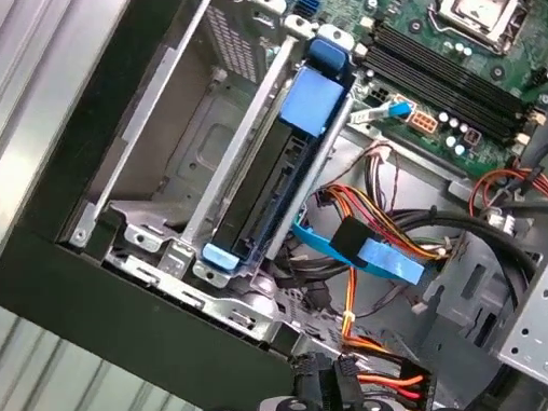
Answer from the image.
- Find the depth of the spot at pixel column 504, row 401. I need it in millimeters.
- Roughly 218mm from the viewpoint.
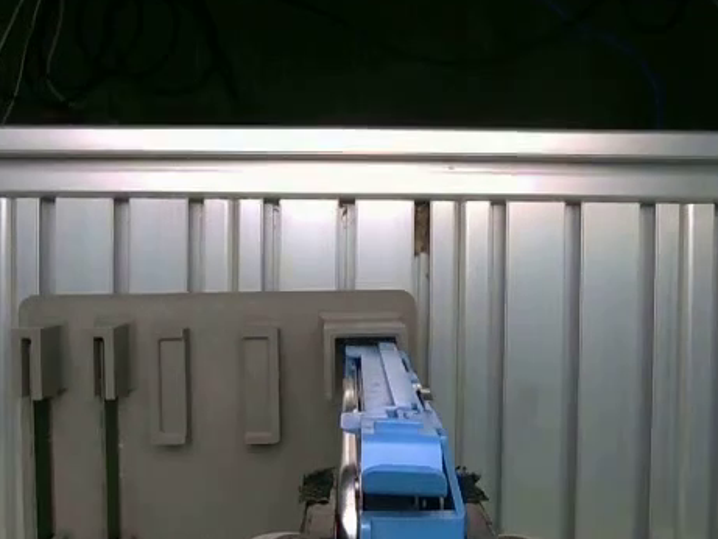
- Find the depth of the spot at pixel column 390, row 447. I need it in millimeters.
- Roughly 132mm from the viewpoint.
